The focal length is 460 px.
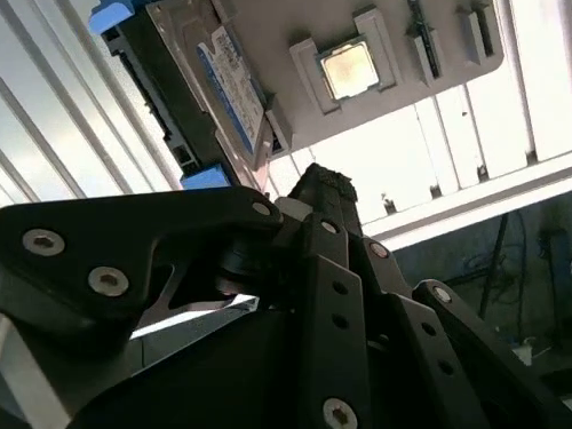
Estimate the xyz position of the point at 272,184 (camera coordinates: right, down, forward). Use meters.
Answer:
(-0.011, -0.025, 0.380)

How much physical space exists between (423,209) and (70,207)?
0.341m

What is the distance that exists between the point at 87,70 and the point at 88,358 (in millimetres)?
317

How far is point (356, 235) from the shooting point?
0.449 feet

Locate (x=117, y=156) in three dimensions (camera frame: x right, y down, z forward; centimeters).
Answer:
(-13.7, -4.7, 37.2)

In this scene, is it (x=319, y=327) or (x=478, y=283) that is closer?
(x=319, y=327)

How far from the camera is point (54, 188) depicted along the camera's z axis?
15.27 inches

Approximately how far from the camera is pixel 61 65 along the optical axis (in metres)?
0.337

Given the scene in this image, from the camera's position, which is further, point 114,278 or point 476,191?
point 476,191

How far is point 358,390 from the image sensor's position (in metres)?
0.072

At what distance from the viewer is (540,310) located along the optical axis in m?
1.506

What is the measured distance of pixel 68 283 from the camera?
2.81 inches

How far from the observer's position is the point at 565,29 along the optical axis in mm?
315

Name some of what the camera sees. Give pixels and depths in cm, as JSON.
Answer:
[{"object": "disk", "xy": [205, 82], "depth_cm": 20.4}]

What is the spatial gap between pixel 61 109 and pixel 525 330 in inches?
64.54

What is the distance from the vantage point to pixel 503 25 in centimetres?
31.5

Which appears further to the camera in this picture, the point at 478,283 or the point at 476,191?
the point at 478,283

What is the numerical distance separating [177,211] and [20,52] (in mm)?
313
